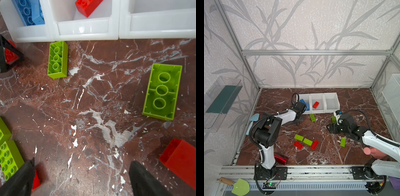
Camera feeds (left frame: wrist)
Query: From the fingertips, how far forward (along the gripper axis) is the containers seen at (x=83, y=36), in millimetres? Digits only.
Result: 162
